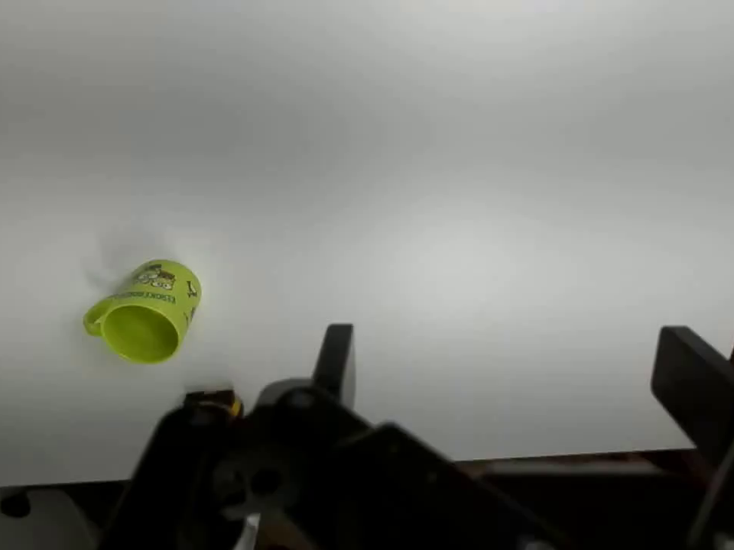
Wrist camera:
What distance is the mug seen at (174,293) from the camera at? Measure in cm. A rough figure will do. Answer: Approx. 66 cm
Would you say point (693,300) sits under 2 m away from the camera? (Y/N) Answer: Y
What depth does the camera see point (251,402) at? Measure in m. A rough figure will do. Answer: Approx. 0.83 m
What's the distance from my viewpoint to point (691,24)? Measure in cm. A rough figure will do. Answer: Approx. 55 cm
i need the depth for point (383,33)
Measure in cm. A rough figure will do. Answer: Approx. 56 cm
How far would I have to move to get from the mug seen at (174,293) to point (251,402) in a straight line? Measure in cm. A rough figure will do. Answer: Approx. 24 cm
